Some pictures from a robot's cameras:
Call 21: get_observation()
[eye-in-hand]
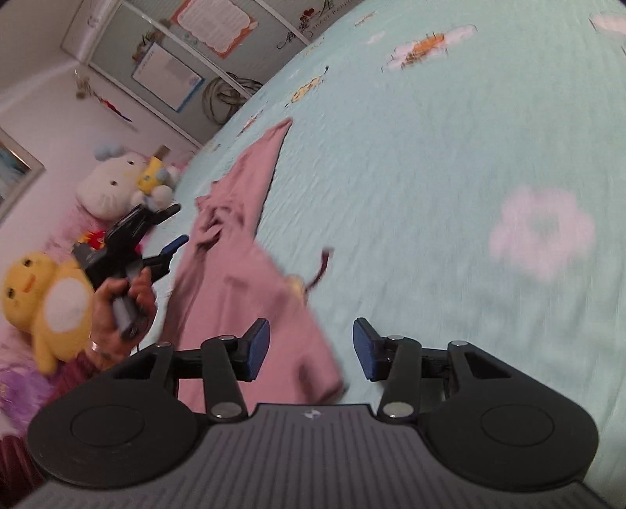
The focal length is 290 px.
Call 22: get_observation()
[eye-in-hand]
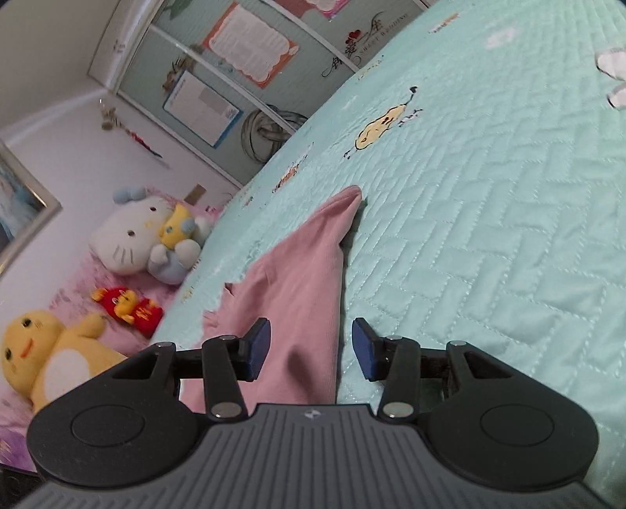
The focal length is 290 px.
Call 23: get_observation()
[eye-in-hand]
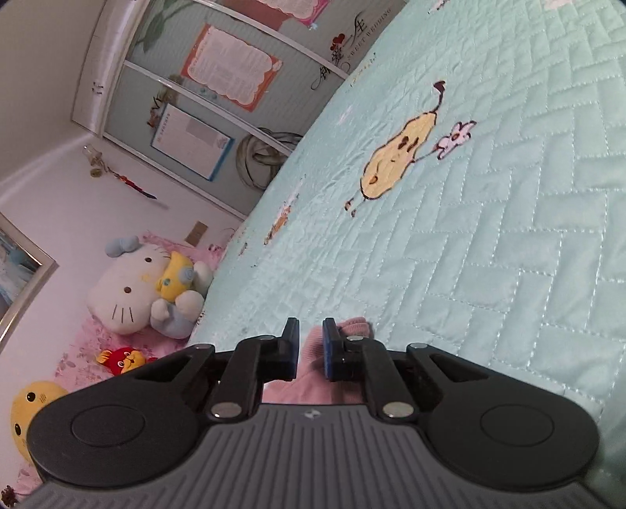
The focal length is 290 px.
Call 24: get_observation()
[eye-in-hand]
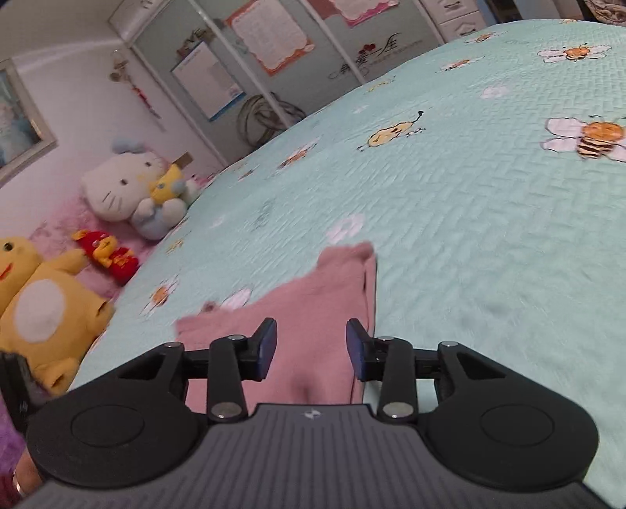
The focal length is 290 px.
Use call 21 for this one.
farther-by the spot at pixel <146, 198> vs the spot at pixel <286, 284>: 114.5 cm
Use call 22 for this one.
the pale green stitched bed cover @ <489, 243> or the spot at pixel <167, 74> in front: the pale green stitched bed cover @ <489, 243>
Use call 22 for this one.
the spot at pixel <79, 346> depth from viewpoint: 75.0 cm
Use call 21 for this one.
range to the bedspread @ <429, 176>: 18.7 cm
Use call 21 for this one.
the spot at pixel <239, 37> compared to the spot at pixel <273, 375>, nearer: the spot at pixel <273, 375>
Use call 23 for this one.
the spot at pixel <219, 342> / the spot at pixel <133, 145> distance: 234.7 cm
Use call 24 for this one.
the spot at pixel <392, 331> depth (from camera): 18.9 cm
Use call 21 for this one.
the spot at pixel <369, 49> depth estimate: 45.6 cm
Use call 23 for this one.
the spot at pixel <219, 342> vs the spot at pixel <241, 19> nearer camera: the spot at pixel <219, 342>
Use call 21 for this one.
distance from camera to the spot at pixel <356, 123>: 31.6 cm
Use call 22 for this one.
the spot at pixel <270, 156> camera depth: 227.5 cm
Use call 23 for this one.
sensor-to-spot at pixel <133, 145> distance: 202.1 cm
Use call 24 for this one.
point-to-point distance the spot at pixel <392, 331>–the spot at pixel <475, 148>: 23.9 cm
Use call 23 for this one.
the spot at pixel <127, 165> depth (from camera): 197.1 cm
